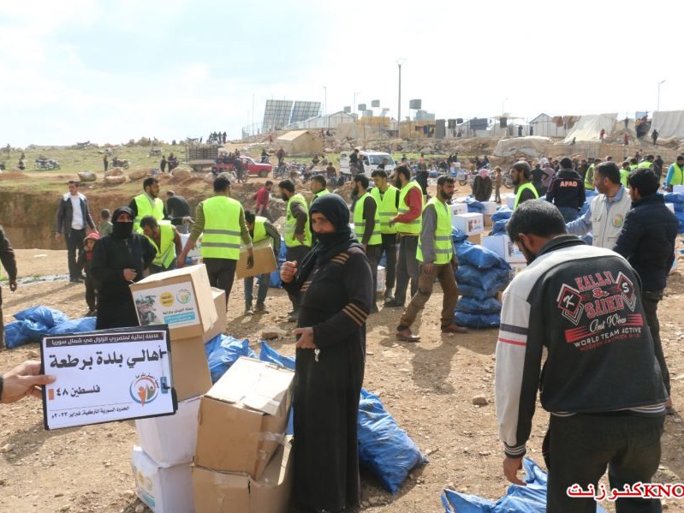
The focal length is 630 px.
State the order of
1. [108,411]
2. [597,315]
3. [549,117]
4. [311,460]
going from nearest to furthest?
[597,315] → [108,411] → [311,460] → [549,117]

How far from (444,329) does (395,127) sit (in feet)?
221

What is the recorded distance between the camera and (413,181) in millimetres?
8071

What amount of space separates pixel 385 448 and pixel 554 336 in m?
1.86

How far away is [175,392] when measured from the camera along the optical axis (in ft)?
9.32

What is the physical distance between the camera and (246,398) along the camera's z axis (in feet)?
10.5

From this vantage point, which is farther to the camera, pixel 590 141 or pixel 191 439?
pixel 590 141

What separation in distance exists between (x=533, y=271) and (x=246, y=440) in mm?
1645

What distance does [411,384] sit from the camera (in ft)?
18.6

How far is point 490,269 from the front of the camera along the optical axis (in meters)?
7.21

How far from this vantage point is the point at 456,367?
6059 mm

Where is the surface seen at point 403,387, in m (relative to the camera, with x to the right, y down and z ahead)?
(0.55, 1.16, 5.61)

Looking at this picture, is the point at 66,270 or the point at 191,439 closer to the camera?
the point at 191,439

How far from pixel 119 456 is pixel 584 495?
330 centimetres

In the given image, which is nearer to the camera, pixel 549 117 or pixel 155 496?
pixel 155 496

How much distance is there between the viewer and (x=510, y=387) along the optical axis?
2.44 meters

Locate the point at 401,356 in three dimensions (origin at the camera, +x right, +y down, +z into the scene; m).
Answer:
(0.61, 1.02, 6.43)

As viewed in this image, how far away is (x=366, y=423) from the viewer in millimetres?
3965

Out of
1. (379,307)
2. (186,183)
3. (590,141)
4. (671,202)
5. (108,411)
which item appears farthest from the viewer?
(590,141)

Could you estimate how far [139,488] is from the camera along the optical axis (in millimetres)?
3650

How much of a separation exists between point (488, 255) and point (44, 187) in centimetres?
2662

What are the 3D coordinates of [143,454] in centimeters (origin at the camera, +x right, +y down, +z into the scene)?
(-112, 112, 358)

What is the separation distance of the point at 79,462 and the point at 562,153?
1695 inches
